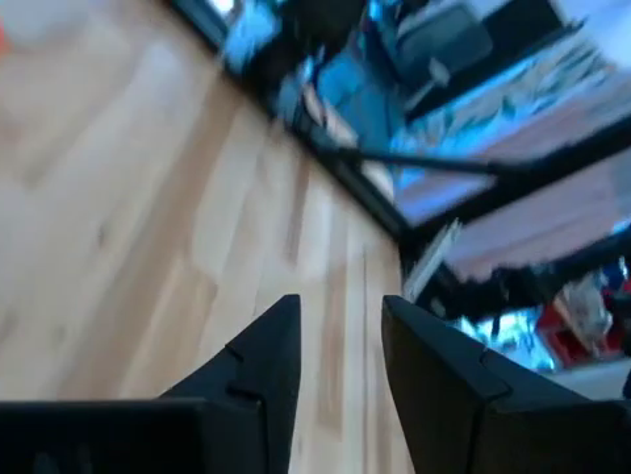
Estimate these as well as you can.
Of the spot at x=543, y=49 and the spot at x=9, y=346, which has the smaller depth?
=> The spot at x=9, y=346
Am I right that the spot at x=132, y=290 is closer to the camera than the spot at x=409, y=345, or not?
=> No
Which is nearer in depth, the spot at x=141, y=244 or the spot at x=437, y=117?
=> The spot at x=141, y=244
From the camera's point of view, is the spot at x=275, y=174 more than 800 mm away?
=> No
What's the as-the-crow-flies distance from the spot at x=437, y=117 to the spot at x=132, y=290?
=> Around 3983 mm
